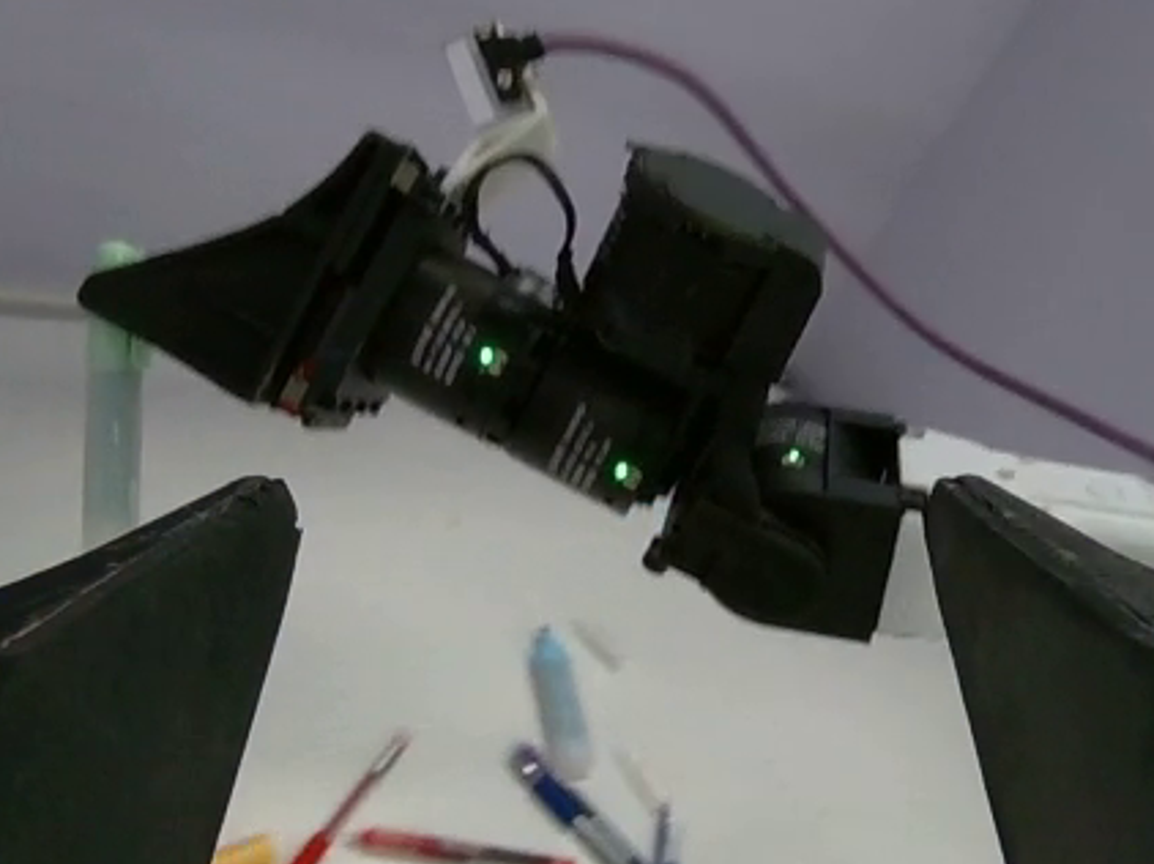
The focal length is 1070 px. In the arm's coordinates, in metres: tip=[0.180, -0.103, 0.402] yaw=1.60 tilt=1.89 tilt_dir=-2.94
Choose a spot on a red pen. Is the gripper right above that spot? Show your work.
Red pen: at (318, 843)
Going straight down, the gripper lands: below the image
Error right in the image: about 0.019 m
Error up in the image: about 0.203 m
Image right, in the arm's axes = (cos(yaw), sin(yaw)) = (cos(1.60), sin(1.60)) = (-0.029, 1.000)
Image up, in the arm's axes = (-sin(yaw), cos(yaw)) = (-1.000, -0.029)
Move = error right * image right + error up * image up = 0.019 * (-0.029, 1.000) + 0.203 * (-1.000, -0.029) = (-0.204, 0.013) m
Goal = tip + move = (0.180, -0.103) + (-0.204, 0.013) = (-0.024, -0.090) m
Length of the move = sqrt((-0.204)^2 + 0.013^2) = 0.204 m
Lined up (within 0.02 m)? 0.204 >= 0.02, so no
